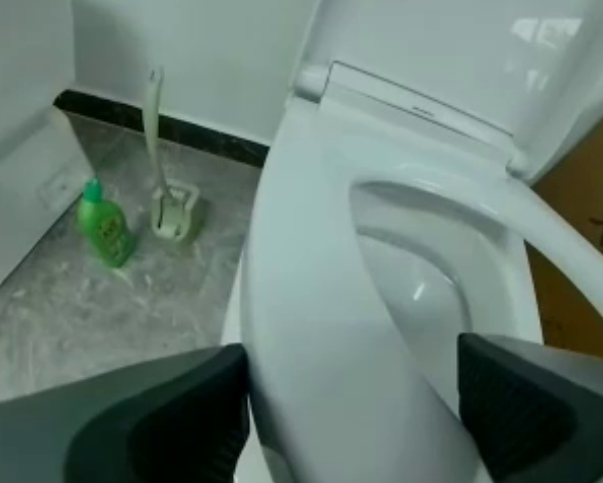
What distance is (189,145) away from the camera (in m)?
0.853

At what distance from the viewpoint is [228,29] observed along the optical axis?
55.1 centimetres

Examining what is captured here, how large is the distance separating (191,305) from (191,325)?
0.144 ft

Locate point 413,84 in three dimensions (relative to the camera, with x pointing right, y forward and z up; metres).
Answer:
(0.147, 0.359, 0.211)

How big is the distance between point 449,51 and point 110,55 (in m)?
0.792

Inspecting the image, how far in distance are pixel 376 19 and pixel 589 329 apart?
2.305 feet

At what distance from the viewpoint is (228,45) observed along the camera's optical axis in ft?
1.912

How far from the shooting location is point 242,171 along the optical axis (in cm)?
86.2

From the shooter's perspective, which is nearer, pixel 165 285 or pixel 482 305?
pixel 482 305

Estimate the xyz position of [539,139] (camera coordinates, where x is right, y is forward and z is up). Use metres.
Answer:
(0.346, 0.351, 0.143)

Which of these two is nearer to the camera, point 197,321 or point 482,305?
point 482,305

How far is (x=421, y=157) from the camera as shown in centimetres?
35.0

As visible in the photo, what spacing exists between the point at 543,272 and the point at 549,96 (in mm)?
491

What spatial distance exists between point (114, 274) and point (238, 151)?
44.8 cm

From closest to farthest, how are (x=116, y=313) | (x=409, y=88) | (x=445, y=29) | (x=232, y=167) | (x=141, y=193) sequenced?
(x=445, y=29) < (x=409, y=88) < (x=116, y=313) < (x=141, y=193) < (x=232, y=167)

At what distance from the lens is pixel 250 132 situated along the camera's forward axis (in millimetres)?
778

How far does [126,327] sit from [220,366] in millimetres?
638

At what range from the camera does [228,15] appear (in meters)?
0.523

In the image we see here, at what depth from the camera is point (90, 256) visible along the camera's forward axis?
0.654 metres

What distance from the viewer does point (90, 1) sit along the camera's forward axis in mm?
526

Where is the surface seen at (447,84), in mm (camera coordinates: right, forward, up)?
(195, 350, 212)

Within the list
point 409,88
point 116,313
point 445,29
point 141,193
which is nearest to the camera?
point 445,29

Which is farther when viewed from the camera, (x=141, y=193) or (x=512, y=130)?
(x=141, y=193)
